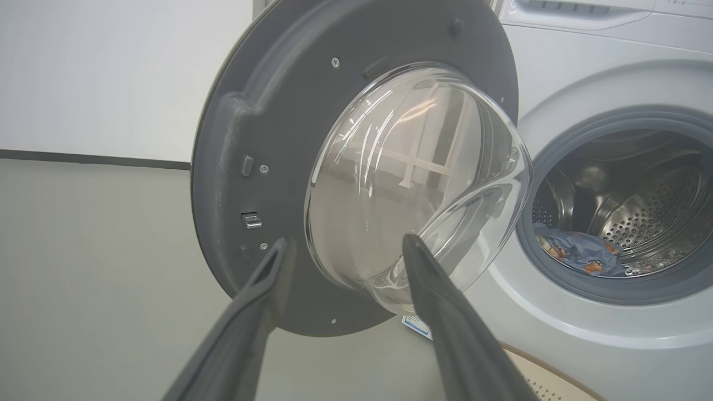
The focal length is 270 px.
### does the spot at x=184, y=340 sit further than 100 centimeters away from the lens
no

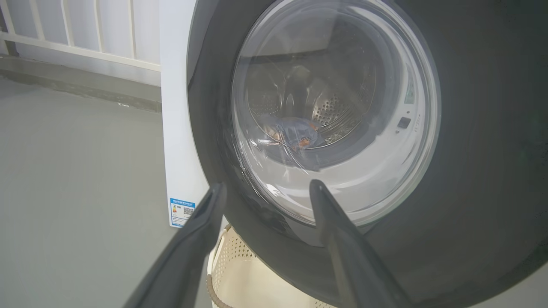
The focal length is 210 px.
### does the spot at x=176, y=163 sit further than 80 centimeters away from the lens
no

